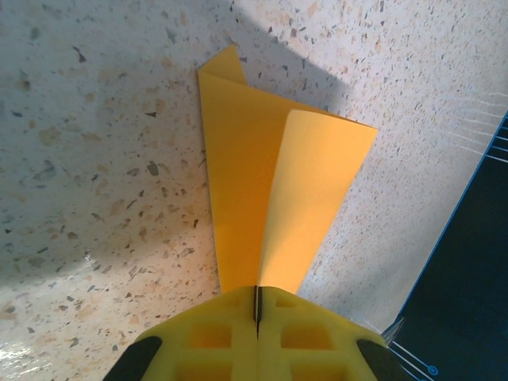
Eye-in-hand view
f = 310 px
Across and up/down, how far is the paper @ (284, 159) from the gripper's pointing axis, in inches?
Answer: 0.4 to the right, then 1.2 up
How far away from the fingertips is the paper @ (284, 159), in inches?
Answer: 2.0
